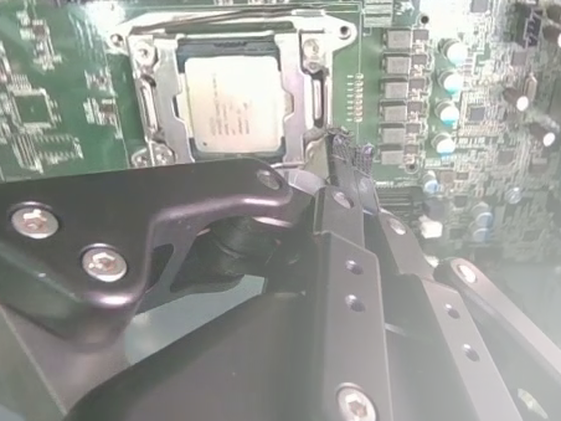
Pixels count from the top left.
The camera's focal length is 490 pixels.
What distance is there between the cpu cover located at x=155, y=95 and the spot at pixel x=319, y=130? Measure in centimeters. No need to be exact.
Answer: Approx. 7 cm.
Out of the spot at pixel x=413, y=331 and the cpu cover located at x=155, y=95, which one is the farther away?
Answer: The cpu cover located at x=155, y=95.
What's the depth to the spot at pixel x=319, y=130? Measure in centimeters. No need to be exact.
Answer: Approx. 22 cm.
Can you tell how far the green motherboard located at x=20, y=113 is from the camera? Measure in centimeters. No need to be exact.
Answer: Approx. 22 cm.
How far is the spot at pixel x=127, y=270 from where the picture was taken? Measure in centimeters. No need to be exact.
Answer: Approx. 8 cm.
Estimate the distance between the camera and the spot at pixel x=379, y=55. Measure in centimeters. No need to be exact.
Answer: Approx. 20 cm.
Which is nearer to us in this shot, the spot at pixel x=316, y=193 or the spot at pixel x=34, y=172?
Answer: The spot at pixel x=316, y=193.
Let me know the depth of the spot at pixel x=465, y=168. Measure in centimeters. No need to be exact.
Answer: Approx. 22 cm.
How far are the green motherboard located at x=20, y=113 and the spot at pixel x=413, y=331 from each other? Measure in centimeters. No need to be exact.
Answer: Approx. 20 cm.
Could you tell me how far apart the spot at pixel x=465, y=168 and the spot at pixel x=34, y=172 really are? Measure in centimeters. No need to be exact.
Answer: Approx. 20 cm.
